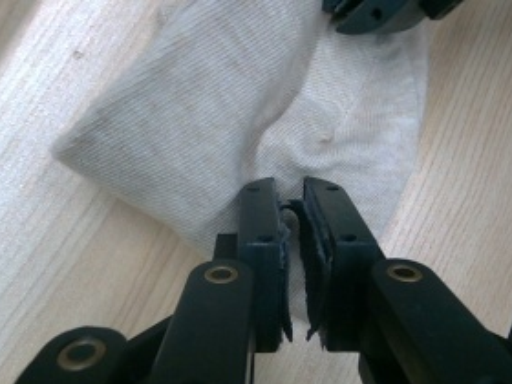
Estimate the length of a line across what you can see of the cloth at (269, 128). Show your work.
Physical size ~ 8.7 cm
Edges: (72, 128), (417, 128)
Apparent size = 417 - 72 = 345 px
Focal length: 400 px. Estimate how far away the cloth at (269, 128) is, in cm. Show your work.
Distance from the camera = focal length * physical size / apparent size = 400 * 8.7 / 345 = 10.1 cm
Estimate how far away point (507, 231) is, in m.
0.133
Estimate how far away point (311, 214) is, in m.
0.088
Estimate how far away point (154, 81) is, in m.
0.080
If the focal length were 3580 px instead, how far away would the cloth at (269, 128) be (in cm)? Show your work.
Distance from the camera = focal length * physical size / apparent size = 3580 * 8.7 / 345 = 90.3 cm
